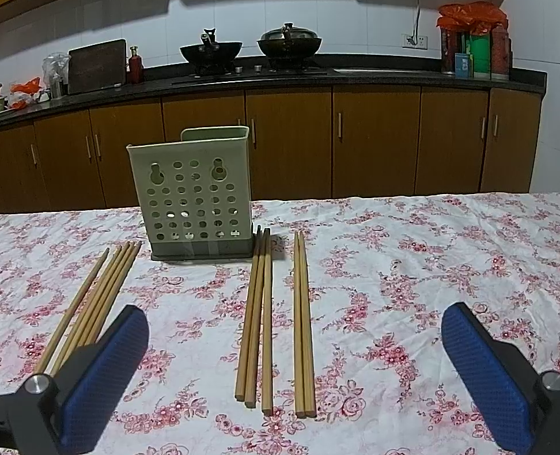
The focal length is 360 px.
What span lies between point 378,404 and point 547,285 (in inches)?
9.98

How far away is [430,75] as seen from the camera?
59.57 inches

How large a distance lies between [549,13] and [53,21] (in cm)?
297.5

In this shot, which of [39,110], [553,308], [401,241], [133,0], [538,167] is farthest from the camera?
[133,0]

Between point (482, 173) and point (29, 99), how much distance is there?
2775 millimetres

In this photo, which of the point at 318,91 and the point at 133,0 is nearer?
the point at 318,91

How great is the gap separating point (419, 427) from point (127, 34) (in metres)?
2.293

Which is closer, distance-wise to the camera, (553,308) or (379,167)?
(553,308)

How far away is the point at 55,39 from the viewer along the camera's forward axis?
1.746m

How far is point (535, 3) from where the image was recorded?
1256mm

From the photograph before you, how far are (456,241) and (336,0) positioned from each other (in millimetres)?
1864

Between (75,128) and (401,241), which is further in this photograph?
(75,128)

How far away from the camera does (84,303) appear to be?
0.333 m

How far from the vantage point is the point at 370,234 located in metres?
0.461

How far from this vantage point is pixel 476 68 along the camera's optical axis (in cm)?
167.9

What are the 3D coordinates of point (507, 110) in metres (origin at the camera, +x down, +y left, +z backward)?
(-0.582, -1.149, -1.455)

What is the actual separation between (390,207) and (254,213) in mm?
211

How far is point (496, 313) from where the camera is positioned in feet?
0.955

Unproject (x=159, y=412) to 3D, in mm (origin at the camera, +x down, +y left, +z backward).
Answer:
(136, 90, -225)

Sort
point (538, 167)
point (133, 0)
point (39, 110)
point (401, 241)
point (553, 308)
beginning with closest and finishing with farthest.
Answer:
point (553, 308), point (401, 241), point (39, 110), point (538, 167), point (133, 0)

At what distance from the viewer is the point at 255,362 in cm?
27.0

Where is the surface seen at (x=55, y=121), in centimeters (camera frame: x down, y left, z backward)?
(-51.0, 113.3, -145.4)

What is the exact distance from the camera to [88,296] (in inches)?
13.64
